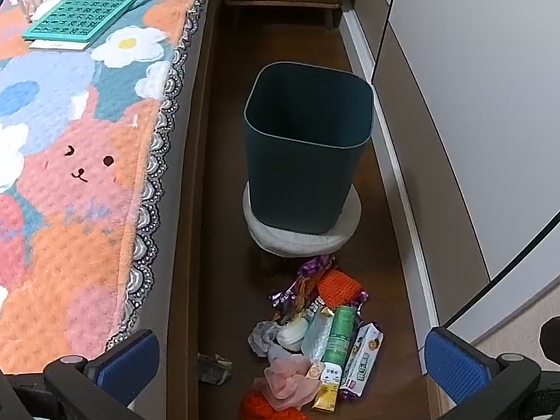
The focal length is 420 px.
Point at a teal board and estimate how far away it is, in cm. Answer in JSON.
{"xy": [82, 15], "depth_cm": 76.3}
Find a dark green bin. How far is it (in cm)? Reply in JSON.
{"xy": [308, 148], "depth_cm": 65.4}
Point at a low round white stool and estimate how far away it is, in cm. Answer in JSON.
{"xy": [303, 240], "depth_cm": 88.2}
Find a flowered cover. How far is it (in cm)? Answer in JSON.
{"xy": [37, 176], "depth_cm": 53.5}
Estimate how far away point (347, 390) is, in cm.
82.4
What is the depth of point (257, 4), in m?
1.490
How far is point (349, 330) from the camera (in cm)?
89.9
